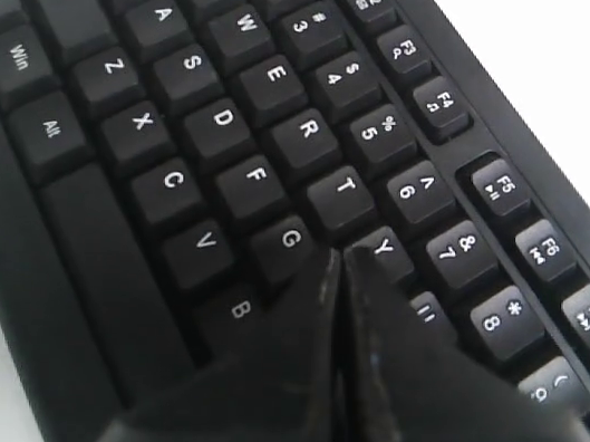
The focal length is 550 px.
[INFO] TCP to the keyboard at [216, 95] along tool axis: 49 millimetres
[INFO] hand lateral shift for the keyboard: left 33 millimetres
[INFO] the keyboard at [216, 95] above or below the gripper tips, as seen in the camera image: above
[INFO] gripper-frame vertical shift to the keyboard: up 38 millimetres
